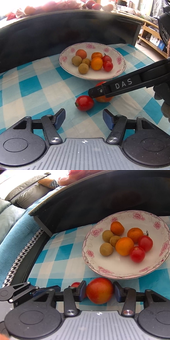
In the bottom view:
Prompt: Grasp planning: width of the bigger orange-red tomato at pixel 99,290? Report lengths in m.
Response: Roughly 0.037 m

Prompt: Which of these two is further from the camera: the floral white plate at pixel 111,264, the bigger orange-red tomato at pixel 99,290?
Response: The floral white plate

